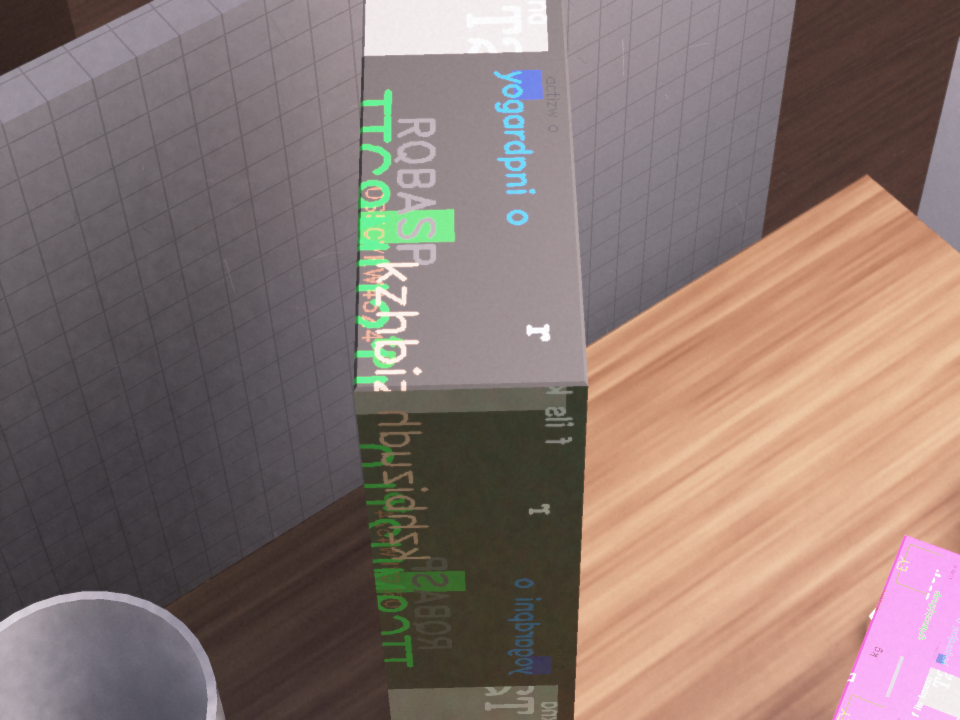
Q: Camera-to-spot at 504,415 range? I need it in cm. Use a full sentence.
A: The distance between the lens and the spot at 504,415 is 47.4 centimetres.
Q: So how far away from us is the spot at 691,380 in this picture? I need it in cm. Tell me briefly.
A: The depth of the spot at 691,380 is 84.6 centimetres.
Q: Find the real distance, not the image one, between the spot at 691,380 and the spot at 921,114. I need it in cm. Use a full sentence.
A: Taking depth into account, the spot at 691,380 and the spot at 921,114 are 135.7 centimetres apart.
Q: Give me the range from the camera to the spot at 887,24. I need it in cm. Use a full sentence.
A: The photo places the spot at 887,24 at a depth of 220.4 centimetres.
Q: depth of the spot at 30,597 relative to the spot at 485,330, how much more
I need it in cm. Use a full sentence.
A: The spot at 30,597 is farther from the camera than the spot at 485,330 by 37.4 centimetres.
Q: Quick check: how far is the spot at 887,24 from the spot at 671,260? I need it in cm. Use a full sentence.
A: The straight-line distance between the spot at 887,24 and the spot at 671,260 is 129.3 centimetres.
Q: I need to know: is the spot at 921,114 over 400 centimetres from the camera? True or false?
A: False.
